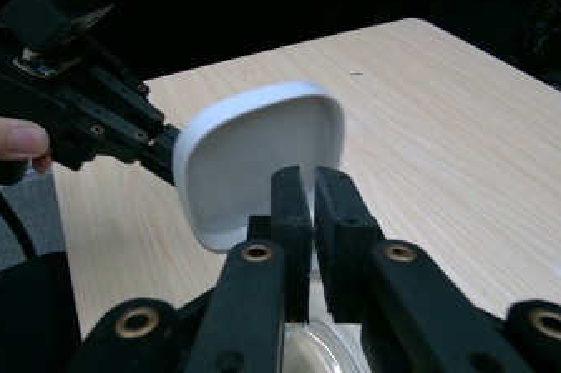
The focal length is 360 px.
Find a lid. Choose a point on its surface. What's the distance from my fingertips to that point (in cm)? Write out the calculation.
Where the fingertips would meet: at (304, 195), depth: about 11.2 cm
Lid: at (271, 128), depth: about 13.9 cm
Ahead = object depth - fingertip depth = 13.9 - 11.2 = 2.7 cm
Right of the fingertips: about -1.1 cm
Down from the fingertips: about -2.4 cm
Total distance = sqrt(ahead^2 + right^2 + down^2) = sqrt(2.7^2 + (-1.1)^2 + (-2.4)^2) = 3.8 cm
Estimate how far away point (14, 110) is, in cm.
16.8
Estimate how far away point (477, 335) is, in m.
0.049
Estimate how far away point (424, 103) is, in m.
0.440
